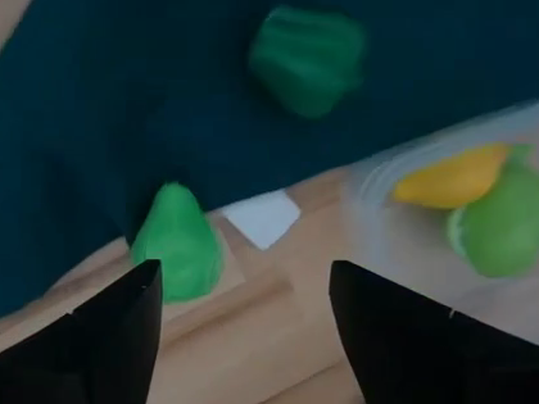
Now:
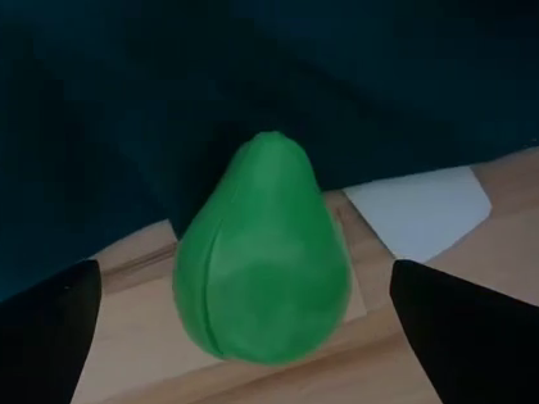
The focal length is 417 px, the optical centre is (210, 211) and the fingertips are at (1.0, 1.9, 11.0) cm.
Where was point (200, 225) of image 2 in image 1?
[141, 237]
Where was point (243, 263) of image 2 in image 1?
[166, 254]
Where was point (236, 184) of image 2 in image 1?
[158, 212]
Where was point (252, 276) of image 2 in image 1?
[172, 260]
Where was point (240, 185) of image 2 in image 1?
[160, 212]
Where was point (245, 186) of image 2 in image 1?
[162, 212]
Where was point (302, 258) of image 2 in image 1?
[194, 245]
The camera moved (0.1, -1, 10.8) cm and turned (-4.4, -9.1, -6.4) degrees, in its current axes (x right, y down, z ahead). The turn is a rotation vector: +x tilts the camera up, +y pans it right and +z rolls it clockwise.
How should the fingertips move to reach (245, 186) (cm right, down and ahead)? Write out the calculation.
In image 1: (162, 212)
Lens distortion: small
With the camera's turn undone = (162, 212) rotated by (4.4, 9.1, 6.4) degrees = (230, 178)
Disparity in x = 230 - 245 = -15 px
Pixels from centre = 230 - 210 = 20 px
Depth = (focal length * move right - pixels from centre * move ahead) / disparity = (417 * 0.1 - 20 * 10.8) / (-15) = (41.7 - 216) / (-15) = -174.3 / (-15) = 11.6 cm
Right of the camera = (x - centre x) * depth / focal length = (245 - 210) * 11.6 / 417 = 1.0 cm
Down from the camera = (y - centre y) * depth / focal length = (186 - 211) * 11.6 / 417 = -0.7 cm
From the fingertips = (right, down, depth) - fingertips = (1.0, -0.7, 11.6) - (1.0, 1.9, 11.0) = (0.0, -2.6, 0.6) cm
Between the fingers? no
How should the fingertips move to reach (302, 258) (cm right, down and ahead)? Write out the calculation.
In image 1: (194, 245)
Lens distortion: small
With the camera's turn undone = (194, 245) rotated by (4.4, 9.1, 6.4) degrees = (258, 215)
Disparity in x = 258 - 302 = -44 px
Pixels from centre = 258 - 210 = 48 px
Depth = (focal length * move right - pixels from centre * move ahead) / disparity = (417 * 0.1 - 48 * 10.8) / (-44) = (41.7 - 518.4) / (-44) = -476.7 / (-44) = 10.8 cm
Right of the camera = (x - centre x) * depth / focal length = (302 - 210) * 10.8 / 417 = 2.4 cm
Down from the camera = (y - centre y) * depth / focal length = (258 - 211) * 10.8 / 417 = 1.2 cm
From the fingertips = (right, down, depth) - fingertips = (2.4, 1.2, 10.8) - (1.0, 1.9, 11.0) = (1.4, -0.7, -0.2) cm
Between the fingers? yes
